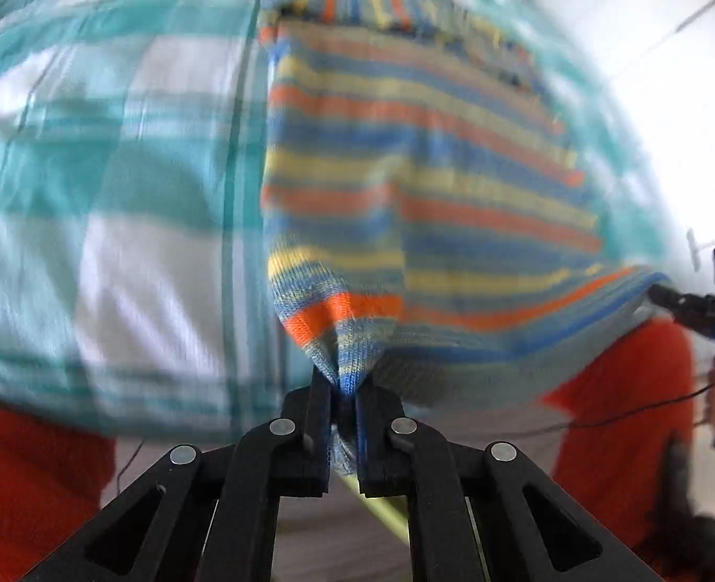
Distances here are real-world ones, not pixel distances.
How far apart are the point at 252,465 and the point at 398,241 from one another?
149mm

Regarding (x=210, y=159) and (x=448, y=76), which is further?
(x=448, y=76)

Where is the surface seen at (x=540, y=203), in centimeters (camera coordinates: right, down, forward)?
(17.3, -8.0, 26.0)

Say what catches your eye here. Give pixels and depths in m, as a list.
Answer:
- checked woven bedspread [81, 168]: 0.124 m
- striped knit sweater [422, 183]: 0.204 m

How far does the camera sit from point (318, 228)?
6.58 inches

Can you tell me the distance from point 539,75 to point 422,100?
1.116 feet

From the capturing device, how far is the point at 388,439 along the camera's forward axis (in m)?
0.077

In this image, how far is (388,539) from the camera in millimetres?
598

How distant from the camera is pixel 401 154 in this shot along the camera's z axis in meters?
0.202

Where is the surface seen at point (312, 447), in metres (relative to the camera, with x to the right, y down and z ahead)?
(-0.011, 0.039, 0.073)

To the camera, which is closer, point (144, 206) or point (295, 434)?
point (295, 434)

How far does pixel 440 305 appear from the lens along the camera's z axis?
188 mm

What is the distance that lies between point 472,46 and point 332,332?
0.395 meters

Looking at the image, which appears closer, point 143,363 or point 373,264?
point 143,363

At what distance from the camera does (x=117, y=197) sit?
13.0 centimetres

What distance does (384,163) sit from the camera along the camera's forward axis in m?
0.196

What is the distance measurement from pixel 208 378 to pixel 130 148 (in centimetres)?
14.0

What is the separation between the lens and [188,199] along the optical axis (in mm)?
148
